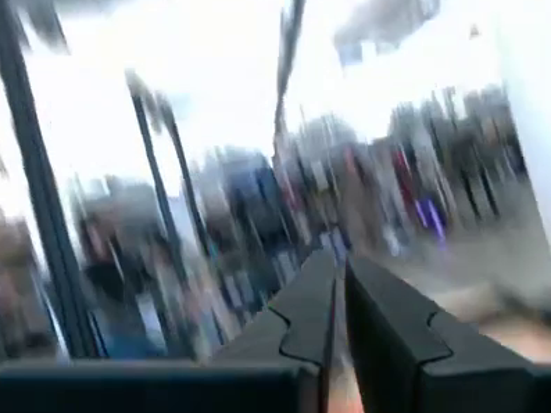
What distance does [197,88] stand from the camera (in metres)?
3.448

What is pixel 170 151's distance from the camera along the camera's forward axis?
3507 millimetres

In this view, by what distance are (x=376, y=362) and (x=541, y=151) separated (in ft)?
1.073

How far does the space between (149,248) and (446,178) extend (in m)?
3.180

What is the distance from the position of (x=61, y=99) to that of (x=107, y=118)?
323 millimetres

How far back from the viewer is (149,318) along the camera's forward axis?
7.119 ft

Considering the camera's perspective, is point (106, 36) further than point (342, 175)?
No

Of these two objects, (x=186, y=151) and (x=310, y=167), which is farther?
(x=310, y=167)

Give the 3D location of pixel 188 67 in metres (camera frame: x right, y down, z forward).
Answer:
(-0.632, -1.017, 3.289)

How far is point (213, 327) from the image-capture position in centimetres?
207.8

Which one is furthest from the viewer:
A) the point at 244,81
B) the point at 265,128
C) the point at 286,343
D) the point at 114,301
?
the point at 265,128

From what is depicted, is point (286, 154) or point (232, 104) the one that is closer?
point (232, 104)

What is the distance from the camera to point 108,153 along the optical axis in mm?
3429

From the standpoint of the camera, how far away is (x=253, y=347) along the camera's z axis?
0.062m

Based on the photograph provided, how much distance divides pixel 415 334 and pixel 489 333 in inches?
30.91

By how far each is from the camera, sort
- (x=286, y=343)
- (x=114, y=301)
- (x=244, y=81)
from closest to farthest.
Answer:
1. (x=286, y=343)
2. (x=114, y=301)
3. (x=244, y=81)

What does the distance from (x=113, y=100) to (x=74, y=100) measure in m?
0.259

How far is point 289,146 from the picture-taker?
401.4 cm

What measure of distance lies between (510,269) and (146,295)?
344.1cm

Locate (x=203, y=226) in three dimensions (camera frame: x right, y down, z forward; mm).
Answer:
(-555, 153, 3552)

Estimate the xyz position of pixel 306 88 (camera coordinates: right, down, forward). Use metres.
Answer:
(0.265, -1.016, 3.823)

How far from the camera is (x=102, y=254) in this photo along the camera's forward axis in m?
2.505

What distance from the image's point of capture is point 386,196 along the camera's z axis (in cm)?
435.4
